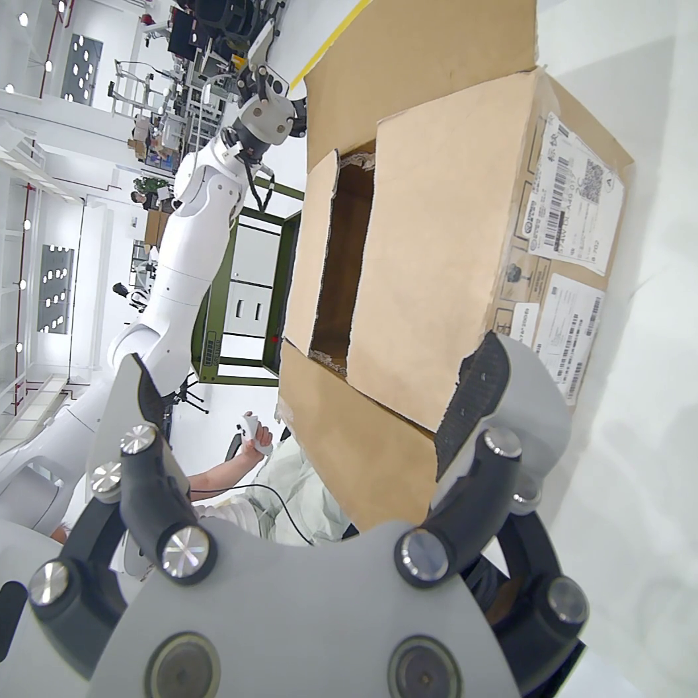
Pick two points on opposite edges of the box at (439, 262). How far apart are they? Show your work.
Real size ≈ 33.2 cm
Edges: (296, 250), (607, 276)
Size in the image = √((607 - 296)² + (276 - 250)²) = 312 px
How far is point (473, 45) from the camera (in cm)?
18.7
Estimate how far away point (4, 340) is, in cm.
569.5
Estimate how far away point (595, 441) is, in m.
0.258
